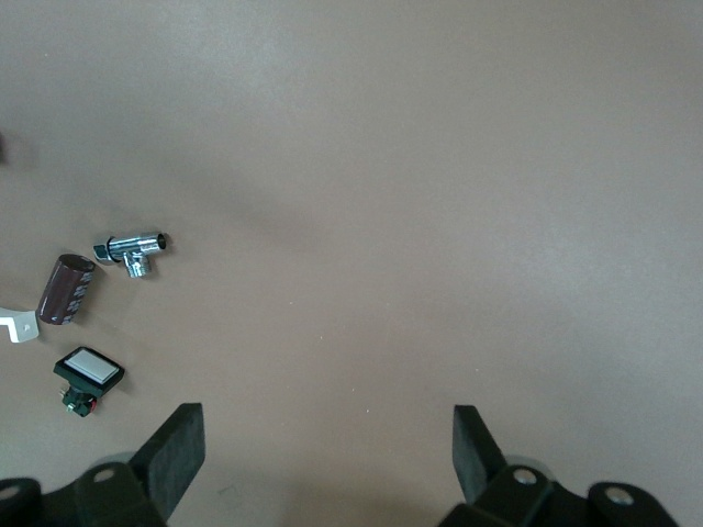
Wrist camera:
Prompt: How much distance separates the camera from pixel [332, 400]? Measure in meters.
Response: 0.406 metres

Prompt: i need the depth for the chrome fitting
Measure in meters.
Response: 0.373 metres

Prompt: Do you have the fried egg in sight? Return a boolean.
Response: false

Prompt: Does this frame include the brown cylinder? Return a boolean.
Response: true

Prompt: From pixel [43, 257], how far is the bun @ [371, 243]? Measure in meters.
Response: I don't see the bun anywhere in the frame.

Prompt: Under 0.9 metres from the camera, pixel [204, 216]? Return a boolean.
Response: true

